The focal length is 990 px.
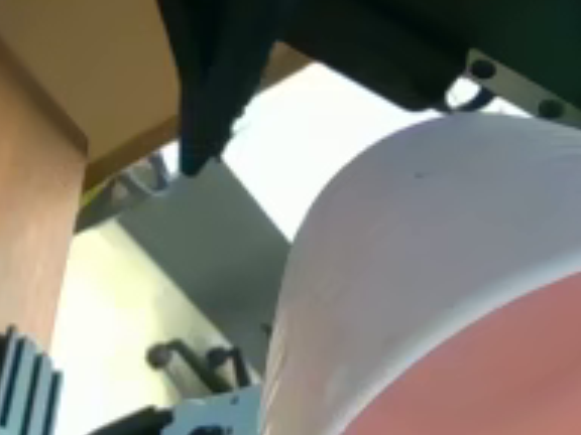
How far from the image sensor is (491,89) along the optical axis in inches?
9.01

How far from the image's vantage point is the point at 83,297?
2542 mm

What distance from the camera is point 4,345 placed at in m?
0.69

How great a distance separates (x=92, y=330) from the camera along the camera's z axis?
250.5 cm

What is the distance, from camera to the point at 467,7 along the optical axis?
8.56 inches

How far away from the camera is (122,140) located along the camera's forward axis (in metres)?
1.01

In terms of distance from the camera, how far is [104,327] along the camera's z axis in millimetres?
2559

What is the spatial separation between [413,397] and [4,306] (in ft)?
2.07

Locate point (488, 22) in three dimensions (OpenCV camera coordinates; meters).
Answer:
(0.044, -0.044, 0.218)

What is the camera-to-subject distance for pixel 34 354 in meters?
0.71

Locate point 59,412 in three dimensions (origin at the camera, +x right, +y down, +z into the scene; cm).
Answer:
(-16.1, 13.4, 69.1)

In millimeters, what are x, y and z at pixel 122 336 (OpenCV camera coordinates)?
(-445, 312, 2628)

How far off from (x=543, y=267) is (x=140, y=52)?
2.900 feet

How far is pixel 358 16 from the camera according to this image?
8.71 inches
